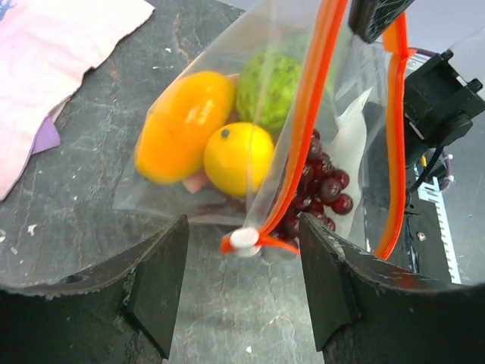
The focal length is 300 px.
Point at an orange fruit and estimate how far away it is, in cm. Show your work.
Pixel: (194, 106)
Opposite edges: (153, 181), (210, 71)
Size in pixels = √((210 - 153)² + (181 - 71)²) = 124 px
Actual size ≈ 11.5 cm
Depth = focal length × actual size / size in pixels = 300 × 11.5 / 124 = 27.8 cm
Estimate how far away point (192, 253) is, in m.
0.302
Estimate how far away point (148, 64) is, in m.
0.427
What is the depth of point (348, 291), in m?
0.077
